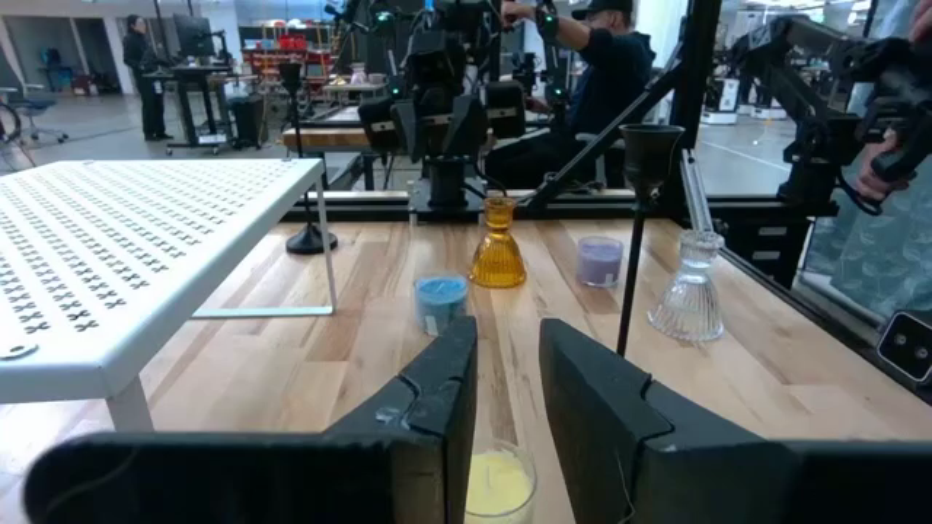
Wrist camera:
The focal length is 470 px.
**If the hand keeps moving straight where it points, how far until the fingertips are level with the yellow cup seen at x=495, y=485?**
9.2 centimeters.

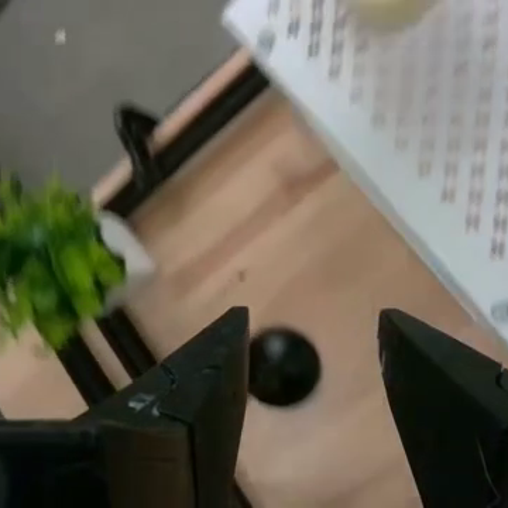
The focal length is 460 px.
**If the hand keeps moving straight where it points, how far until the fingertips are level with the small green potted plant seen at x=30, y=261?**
17.9 centimeters.

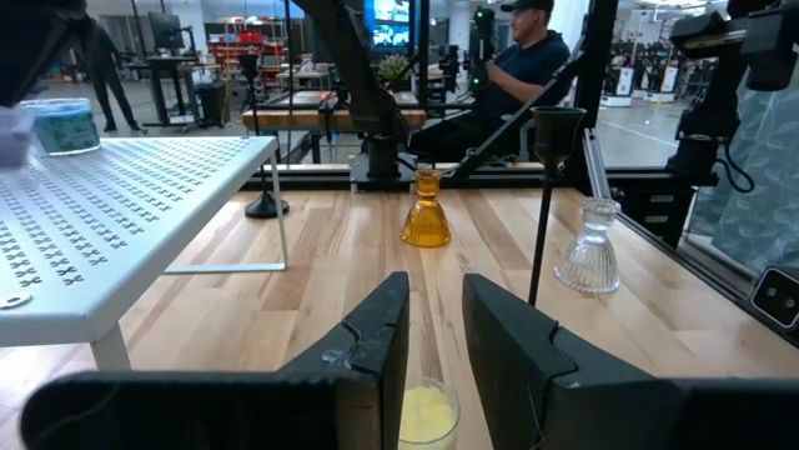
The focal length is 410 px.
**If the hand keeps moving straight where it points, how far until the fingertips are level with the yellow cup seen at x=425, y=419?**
9.1 centimeters.

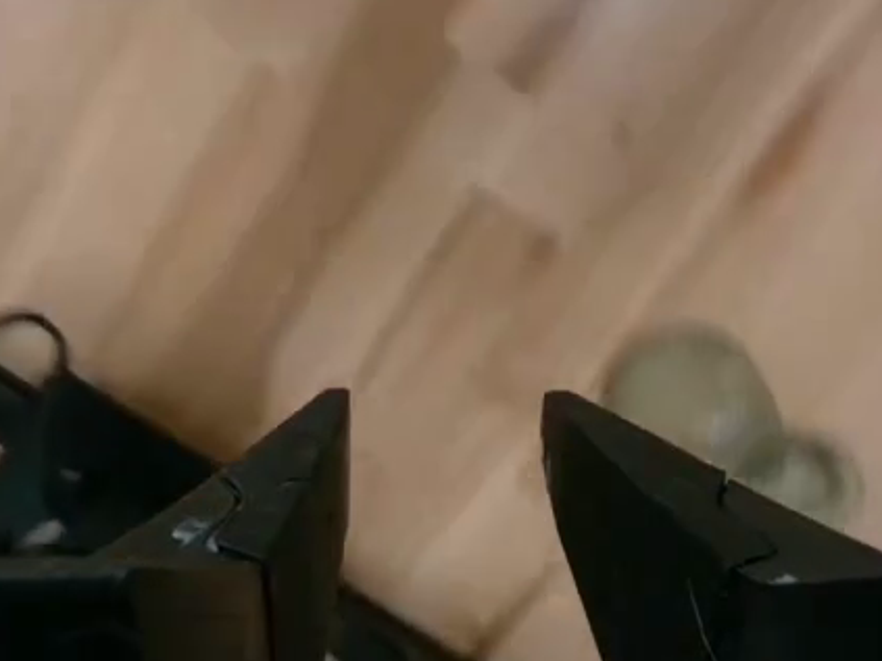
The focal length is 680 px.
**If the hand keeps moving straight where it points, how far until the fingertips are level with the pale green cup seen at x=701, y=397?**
17.5 centimeters.

